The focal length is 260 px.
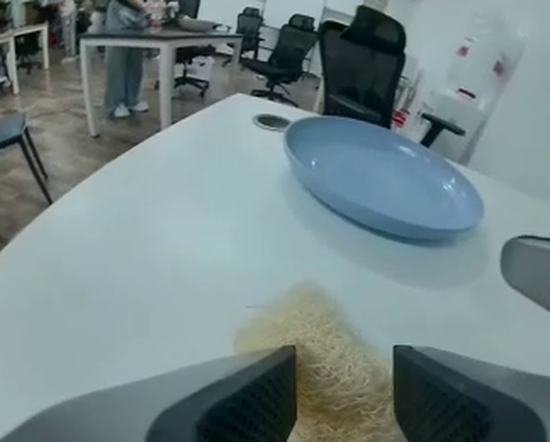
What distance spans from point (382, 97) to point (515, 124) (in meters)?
0.644

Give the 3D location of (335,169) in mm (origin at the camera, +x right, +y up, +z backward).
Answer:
(69, 61, -292)

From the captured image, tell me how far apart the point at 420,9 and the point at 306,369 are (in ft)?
15.270

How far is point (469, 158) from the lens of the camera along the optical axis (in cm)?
108.0

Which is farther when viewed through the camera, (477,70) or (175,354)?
(477,70)

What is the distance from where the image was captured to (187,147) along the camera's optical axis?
0.956ft

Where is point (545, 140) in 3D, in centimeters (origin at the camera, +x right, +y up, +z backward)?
(95.1, 31.1, -57.9)

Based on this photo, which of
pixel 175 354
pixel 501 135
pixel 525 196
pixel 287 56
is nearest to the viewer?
pixel 175 354

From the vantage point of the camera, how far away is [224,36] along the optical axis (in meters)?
1.812

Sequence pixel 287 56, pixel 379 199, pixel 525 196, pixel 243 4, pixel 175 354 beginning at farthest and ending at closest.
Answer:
pixel 243 4
pixel 287 56
pixel 525 196
pixel 379 199
pixel 175 354

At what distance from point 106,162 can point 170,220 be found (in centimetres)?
177.3

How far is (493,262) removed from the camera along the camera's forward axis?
203 millimetres

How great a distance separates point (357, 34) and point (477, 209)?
1.073 meters

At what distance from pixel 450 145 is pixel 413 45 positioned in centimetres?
274.1

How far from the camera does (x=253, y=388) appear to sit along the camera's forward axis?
0.068m

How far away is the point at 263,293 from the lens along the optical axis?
0.519 ft

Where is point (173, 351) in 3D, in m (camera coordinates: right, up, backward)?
(-0.054, -0.065, -0.125)

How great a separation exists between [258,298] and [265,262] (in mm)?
29

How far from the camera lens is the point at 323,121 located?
33.3 cm

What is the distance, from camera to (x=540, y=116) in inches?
24.05

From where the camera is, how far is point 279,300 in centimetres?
15.5

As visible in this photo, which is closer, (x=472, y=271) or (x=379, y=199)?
(x=472, y=271)

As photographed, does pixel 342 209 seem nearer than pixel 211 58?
Yes
